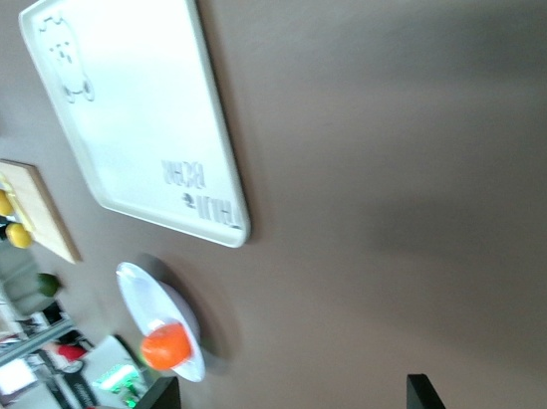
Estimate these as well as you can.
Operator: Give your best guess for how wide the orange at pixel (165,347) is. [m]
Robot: 0.071 m
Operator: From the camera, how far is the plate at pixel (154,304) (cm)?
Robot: 65.0 cm
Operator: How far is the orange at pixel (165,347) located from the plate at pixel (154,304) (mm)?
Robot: 107 mm
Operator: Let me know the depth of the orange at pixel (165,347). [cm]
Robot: 57.2 cm
